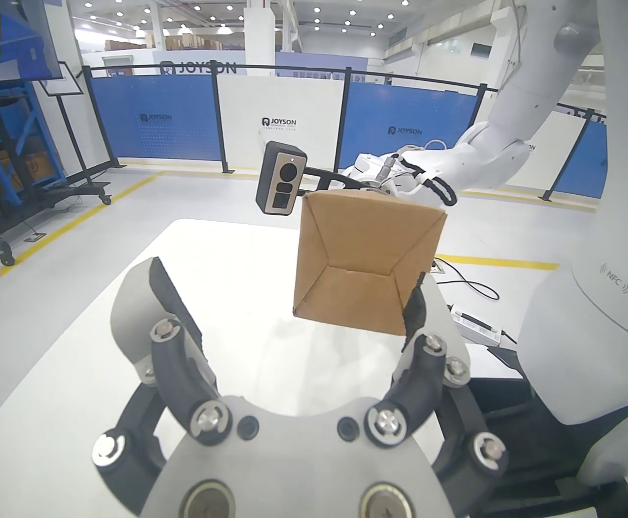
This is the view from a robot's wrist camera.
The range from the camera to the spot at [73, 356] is 0.3 m.
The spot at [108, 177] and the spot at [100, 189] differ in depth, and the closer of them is the spot at [100, 189].
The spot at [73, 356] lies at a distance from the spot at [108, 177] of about 3.4 m.
